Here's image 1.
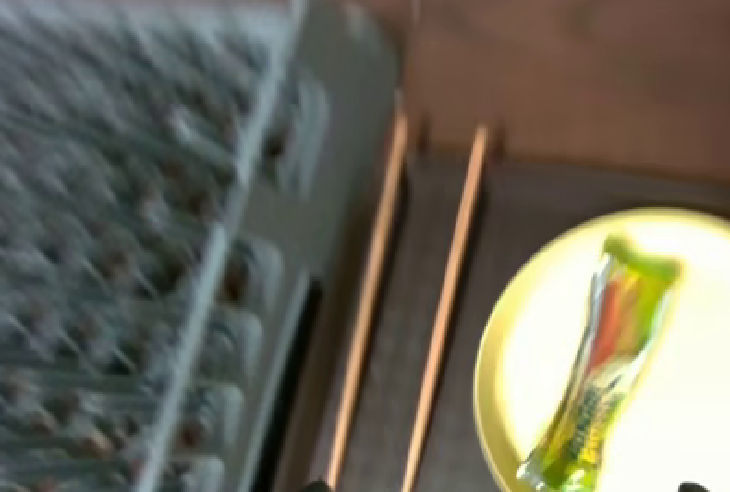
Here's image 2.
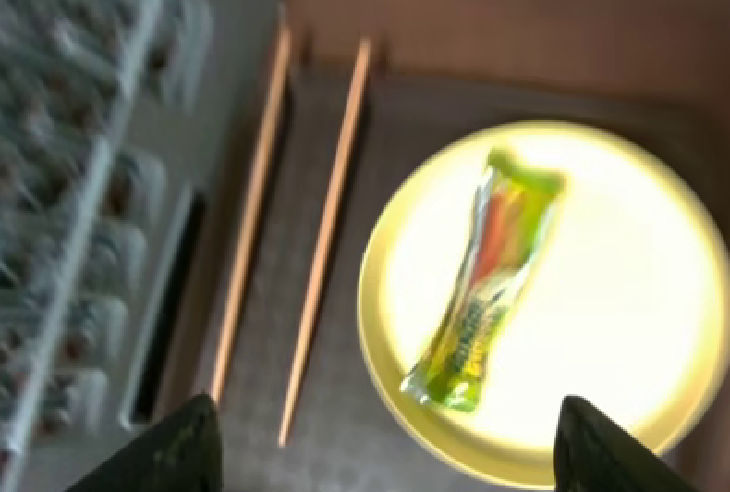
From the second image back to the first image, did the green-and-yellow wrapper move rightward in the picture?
yes
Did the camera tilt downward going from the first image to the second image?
yes
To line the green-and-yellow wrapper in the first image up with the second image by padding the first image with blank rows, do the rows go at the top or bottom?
bottom
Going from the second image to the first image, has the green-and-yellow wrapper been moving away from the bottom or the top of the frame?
the top
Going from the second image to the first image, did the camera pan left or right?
left
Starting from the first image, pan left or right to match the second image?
right
